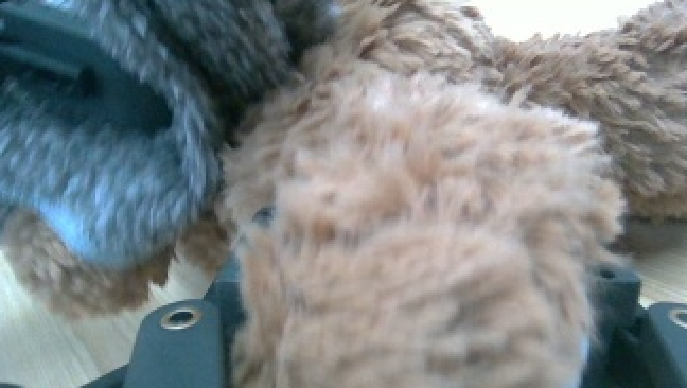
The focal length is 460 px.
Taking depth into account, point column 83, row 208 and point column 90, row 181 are 0.7 centimeters apart.
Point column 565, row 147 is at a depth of 7.4 centimeters.
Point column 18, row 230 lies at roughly 13.8 centimeters from the camera.
